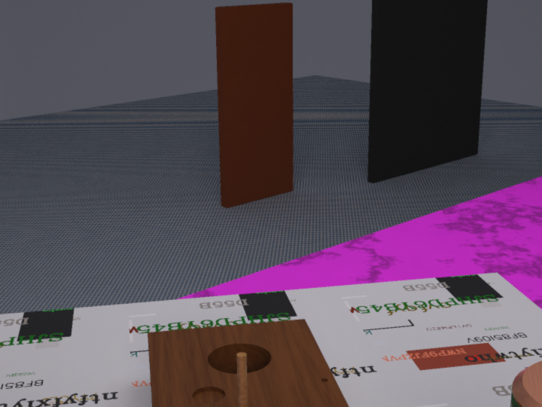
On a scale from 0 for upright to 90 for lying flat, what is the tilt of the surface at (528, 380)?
About 90 degrees
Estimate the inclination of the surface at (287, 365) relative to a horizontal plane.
About 0 degrees
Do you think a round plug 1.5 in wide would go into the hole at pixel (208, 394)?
No
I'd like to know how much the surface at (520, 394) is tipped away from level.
About 45 degrees
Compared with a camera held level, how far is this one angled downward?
About 17 degrees
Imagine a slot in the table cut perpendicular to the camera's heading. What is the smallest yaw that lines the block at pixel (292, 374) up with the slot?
About 80 degrees
